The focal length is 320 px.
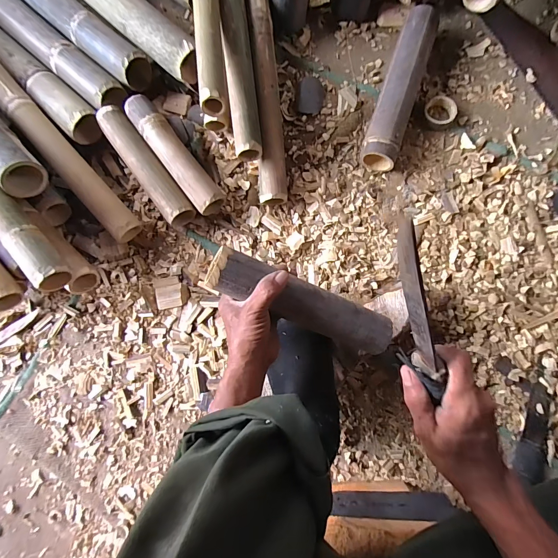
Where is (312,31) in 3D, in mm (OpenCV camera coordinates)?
(65, -476, 617)

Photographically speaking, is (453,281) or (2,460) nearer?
(453,281)

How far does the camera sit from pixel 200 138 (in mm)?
607

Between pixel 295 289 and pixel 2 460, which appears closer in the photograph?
pixel 295 289

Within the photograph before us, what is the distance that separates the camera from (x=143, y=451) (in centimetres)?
57.7

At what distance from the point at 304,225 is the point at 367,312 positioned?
0.693 feet

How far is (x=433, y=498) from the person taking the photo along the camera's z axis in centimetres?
47.8

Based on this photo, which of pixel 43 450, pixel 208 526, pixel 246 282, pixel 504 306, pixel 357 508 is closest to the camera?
pixel 208 526

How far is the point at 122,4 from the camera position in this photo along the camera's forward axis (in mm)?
551

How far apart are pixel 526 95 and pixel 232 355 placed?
0.658m

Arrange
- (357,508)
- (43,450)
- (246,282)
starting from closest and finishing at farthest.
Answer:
(246,282) < (357,508) < (43,450)

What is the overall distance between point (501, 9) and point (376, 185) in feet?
1.208

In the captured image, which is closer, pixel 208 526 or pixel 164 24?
pixel 208 526

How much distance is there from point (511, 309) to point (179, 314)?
1.850ft

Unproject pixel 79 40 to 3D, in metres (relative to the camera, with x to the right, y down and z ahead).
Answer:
(-0.366, -0.439, 0.590)

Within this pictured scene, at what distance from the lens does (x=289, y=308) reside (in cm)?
41.9

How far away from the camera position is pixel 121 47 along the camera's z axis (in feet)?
1.867

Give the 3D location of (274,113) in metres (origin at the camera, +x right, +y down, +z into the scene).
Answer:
(-0.007, -0.285, 0.553)

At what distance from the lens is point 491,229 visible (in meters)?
0.539

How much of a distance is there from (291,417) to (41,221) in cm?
53.2

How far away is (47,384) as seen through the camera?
0.604 m

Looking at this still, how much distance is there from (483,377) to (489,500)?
26.9cm

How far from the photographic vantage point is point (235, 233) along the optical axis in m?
0.594
